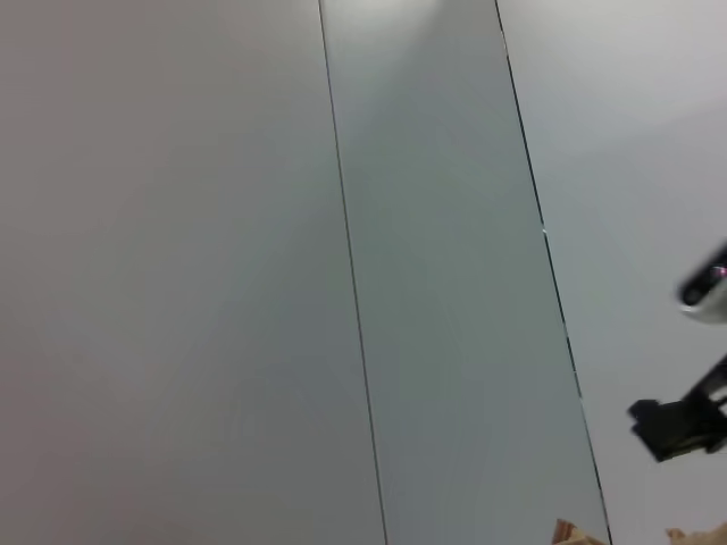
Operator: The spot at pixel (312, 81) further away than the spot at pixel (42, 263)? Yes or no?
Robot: yes
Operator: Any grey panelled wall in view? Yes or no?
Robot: yes
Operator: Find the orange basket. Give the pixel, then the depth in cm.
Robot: can't see any orange basket
